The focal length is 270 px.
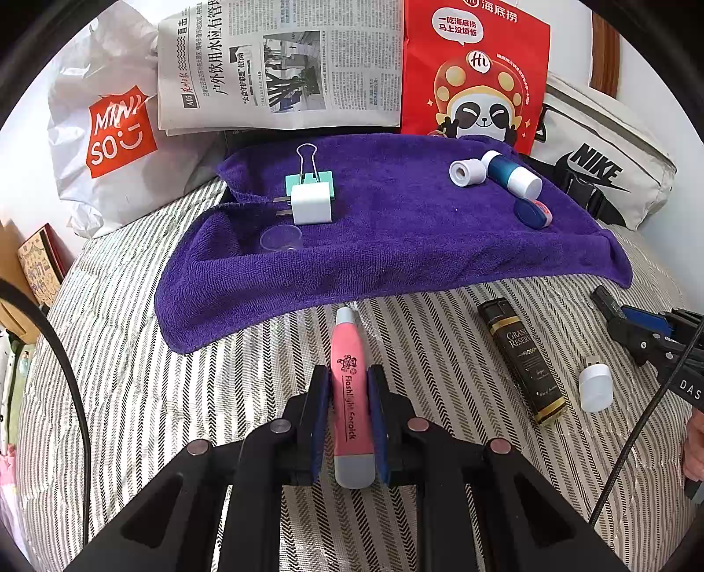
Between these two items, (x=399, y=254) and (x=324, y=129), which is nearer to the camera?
(x=399, y=254)

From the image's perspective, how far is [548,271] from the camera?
6.56 inches

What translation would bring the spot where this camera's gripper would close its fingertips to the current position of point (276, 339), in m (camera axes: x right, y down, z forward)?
(-0.038, -0.016, 0.010)

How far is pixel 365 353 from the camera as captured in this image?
12.5 cm

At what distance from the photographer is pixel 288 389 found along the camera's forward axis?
123 mm

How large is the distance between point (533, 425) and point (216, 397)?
162mm

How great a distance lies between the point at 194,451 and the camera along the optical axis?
2.46 inches

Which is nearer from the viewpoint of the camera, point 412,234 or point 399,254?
point 399,254

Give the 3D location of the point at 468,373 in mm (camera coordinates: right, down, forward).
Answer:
(62, 35, 127)

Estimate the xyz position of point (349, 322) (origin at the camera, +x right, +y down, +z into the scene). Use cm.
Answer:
(0.1, 0.9, 13.5)

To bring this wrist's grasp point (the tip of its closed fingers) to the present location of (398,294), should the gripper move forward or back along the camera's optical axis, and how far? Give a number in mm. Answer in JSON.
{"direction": "forward", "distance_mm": 28}

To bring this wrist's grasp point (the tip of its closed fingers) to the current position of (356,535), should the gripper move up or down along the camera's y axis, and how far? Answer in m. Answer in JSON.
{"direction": "down", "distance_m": 0.059}

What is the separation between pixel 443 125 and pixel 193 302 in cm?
33.2

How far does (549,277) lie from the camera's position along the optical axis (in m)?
0.170

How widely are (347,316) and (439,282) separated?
6.0 centimetres

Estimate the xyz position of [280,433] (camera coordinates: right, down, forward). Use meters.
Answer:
(-0.021, 0.040, 0.075)

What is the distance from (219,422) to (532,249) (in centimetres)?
20.8

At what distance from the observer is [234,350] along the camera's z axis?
0.448ft

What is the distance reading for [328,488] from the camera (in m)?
0.094

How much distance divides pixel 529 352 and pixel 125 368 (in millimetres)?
243

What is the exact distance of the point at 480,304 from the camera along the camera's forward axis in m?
0.147

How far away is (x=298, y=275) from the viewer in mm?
132

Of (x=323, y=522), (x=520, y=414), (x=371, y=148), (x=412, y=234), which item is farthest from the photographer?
(x=371, y=148)

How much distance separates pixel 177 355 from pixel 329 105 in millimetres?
274

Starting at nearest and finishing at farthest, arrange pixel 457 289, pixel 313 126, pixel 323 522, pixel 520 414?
1. pixel 323 522
2. pixel 520 414
3. pixel 457 289
4. pixel 313 126

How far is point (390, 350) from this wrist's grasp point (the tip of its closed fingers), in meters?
0.026

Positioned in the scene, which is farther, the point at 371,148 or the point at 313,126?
the point at 371,148
